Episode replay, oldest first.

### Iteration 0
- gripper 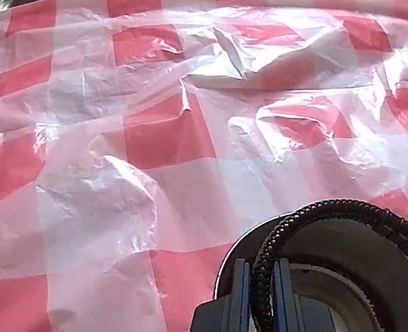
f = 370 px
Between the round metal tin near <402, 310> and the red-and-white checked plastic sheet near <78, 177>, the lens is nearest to the round metal tin.
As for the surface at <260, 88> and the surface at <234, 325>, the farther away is the surface at <260, 88>.
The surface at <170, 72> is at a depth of 28.0 cm.

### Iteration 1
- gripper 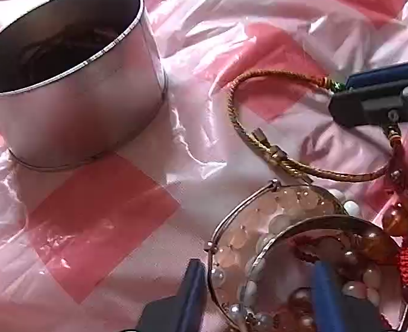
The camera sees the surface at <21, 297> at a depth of 13.1 cm.
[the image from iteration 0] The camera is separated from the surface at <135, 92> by 26.7 cm.
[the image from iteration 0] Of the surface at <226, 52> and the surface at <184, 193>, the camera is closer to the surface at <184, 193>.
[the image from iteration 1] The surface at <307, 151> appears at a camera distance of 16.0 cm.
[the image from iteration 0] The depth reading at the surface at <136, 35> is 31.7 cm.
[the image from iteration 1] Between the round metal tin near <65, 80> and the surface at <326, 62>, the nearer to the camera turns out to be the round metal tin near <65, 80>.
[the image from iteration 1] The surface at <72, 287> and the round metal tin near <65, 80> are 8.0 cm apart.
